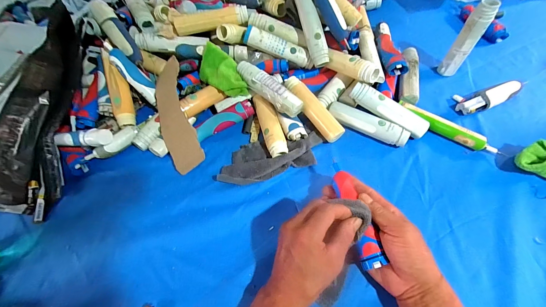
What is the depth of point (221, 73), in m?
0.43
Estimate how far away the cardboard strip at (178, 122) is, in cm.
44.1
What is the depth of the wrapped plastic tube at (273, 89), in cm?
45.0
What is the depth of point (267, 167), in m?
0.42
